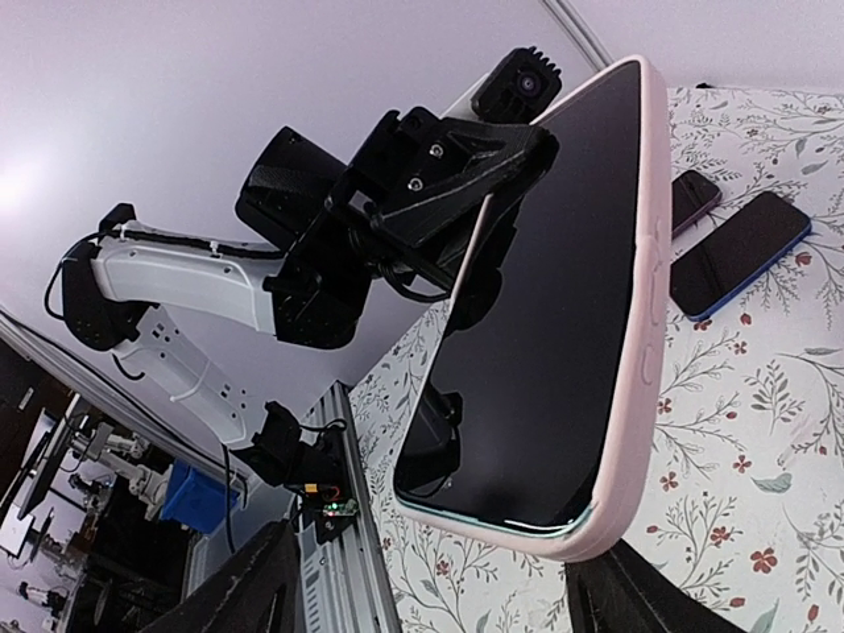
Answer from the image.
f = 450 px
Prompt: Would a leftward sideways sweep of the gripper, in the camera's view, be the direction that could clip the phone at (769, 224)?
Response: no

Prompt: To drag the phone toward the middle of the image, which side of it do you hold, left or right?
Response: left

Prompt: Moving sideways at a steady speed, the pale pink case at (616, 495) would exit the picture quickest by heading which way, left or right?
Response: right

Prompt: Viewed in portrait after an anticlockwise quarter-turn, does the pale pink case at (616, 495) lie toward the bottom or top?
Response: top

